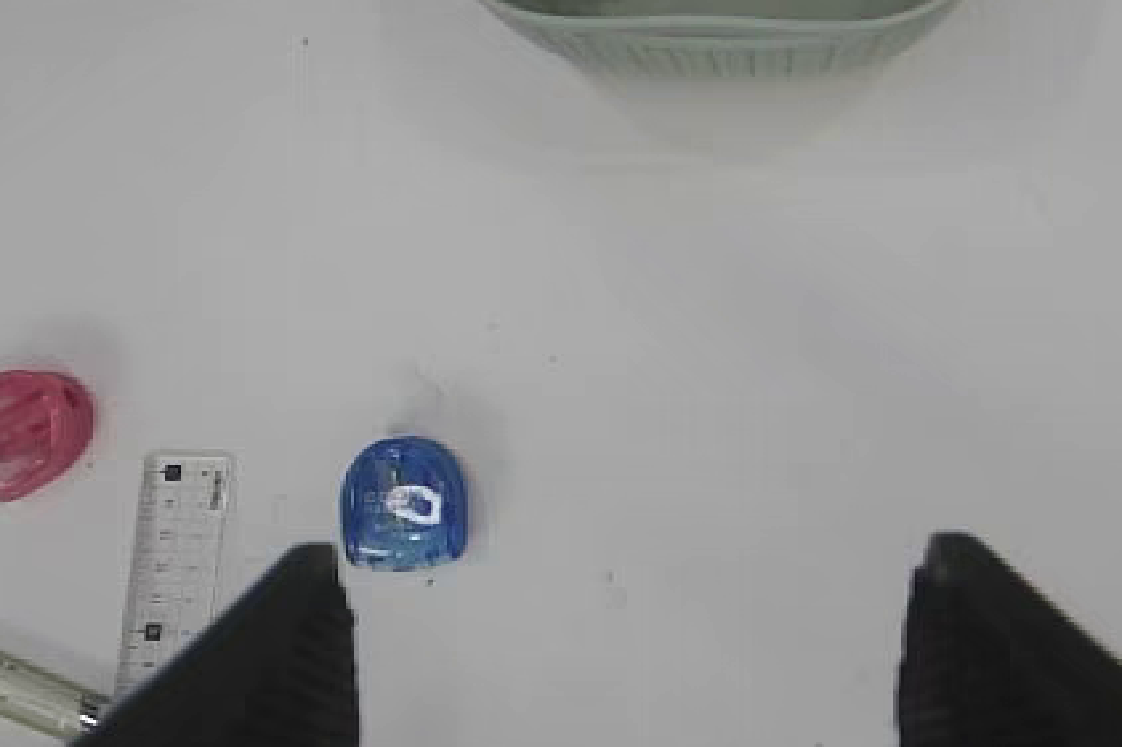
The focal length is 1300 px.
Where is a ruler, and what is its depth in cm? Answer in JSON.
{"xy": [187, 485], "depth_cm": 42.5}
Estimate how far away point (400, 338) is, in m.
0.422
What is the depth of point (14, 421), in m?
0.417
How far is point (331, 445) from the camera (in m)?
0.422
